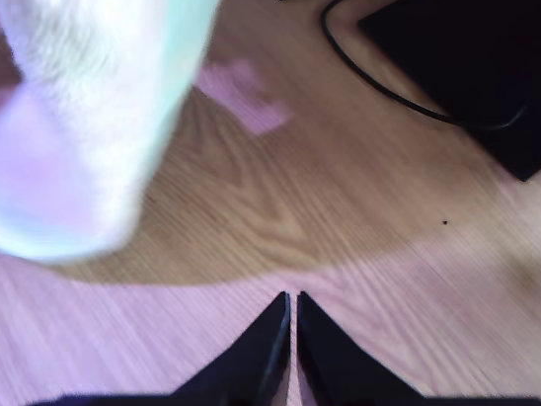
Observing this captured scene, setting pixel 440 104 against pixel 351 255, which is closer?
pixel 351 255

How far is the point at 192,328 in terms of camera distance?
0.845 feet

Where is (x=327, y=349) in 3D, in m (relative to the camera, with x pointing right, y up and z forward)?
(0.012, -0.031, 0.094)

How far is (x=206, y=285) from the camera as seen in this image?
0.270 metres

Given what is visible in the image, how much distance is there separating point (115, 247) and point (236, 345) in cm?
20.2

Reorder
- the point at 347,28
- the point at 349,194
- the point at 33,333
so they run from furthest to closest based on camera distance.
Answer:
1. the point at 347,28
2. the point at 349,194
3. the point at 33,333

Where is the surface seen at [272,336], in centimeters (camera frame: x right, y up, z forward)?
(0.1, -3.0, 10.0)

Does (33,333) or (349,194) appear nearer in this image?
(33,333)

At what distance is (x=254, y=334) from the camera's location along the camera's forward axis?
101 millimetres

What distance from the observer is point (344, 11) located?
38.8cm

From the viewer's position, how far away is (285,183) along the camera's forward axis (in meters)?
0.306

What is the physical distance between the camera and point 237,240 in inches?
11.21

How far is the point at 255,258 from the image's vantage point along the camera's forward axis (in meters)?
0.280

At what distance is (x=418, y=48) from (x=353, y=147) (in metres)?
0.111

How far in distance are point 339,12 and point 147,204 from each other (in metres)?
0.235

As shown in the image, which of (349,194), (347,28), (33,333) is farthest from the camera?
(347,28)

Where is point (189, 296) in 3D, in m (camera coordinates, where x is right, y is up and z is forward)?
(-0.048, -0.056, 0.266)

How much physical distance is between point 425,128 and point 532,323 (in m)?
0.151

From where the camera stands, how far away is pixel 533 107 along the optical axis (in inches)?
13.35

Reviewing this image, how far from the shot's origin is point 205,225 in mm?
288

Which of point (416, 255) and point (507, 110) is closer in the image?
point (416, 255)

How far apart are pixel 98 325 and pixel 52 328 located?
0.080ft

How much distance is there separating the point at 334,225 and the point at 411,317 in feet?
0.243
